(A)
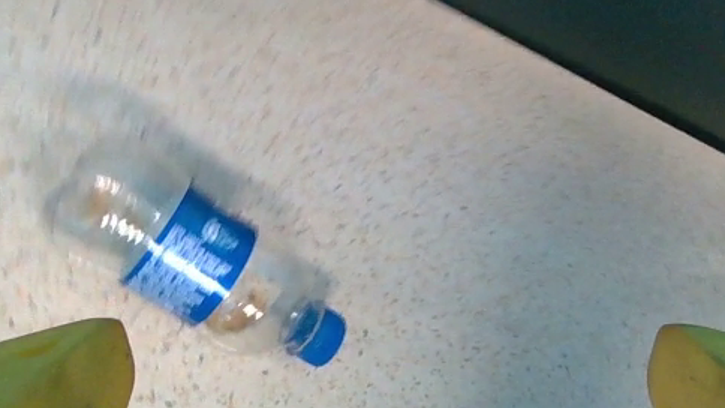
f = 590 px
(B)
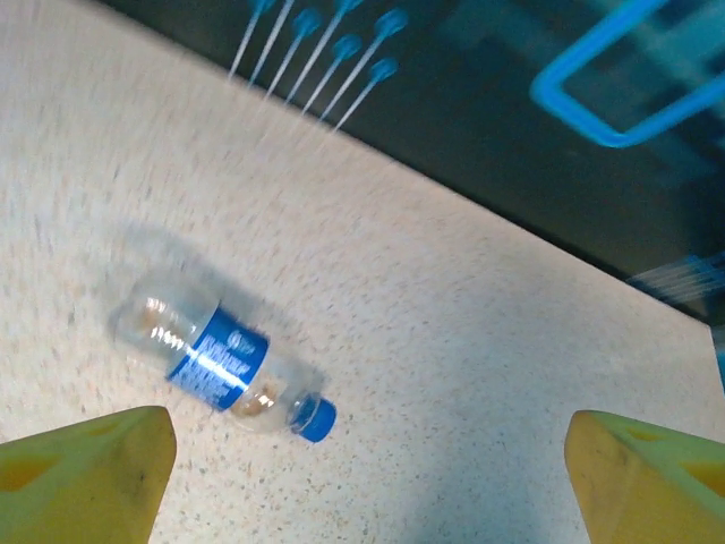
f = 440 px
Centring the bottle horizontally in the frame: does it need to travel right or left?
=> right
